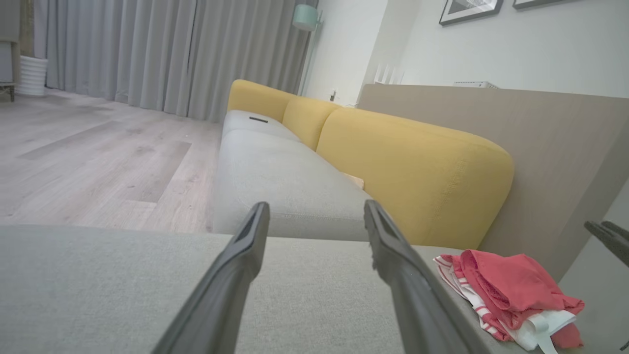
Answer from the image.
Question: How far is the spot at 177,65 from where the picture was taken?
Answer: 3.04 meters

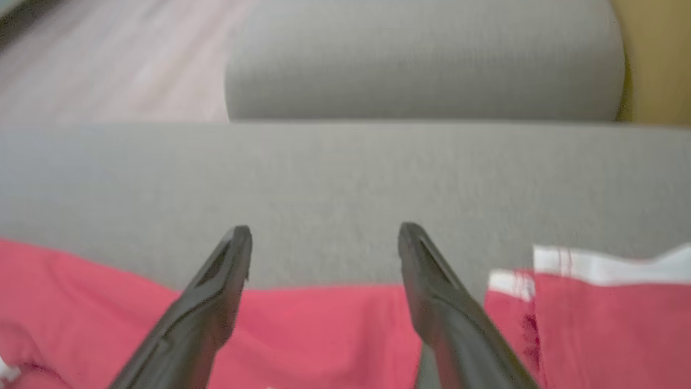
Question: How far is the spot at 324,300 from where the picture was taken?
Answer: 0.22 meters

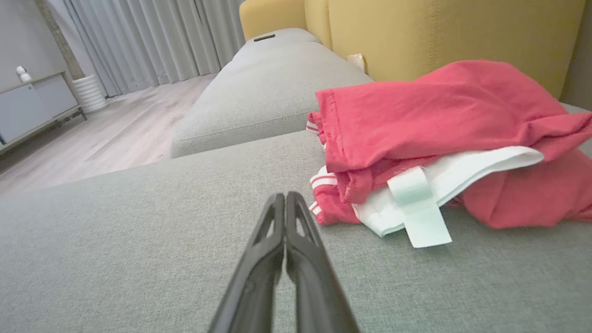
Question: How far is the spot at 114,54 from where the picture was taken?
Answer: 3.46 meters

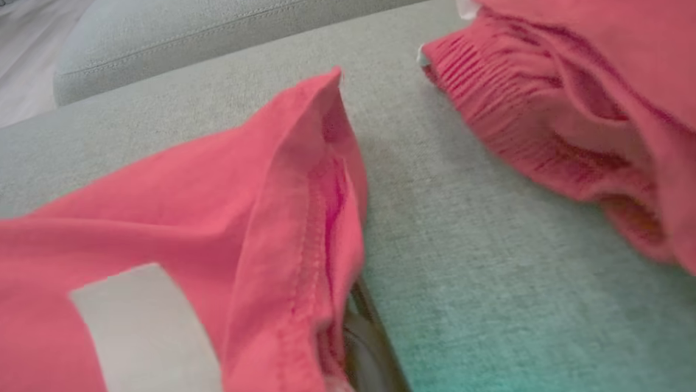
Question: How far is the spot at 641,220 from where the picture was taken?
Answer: 0.10 meters

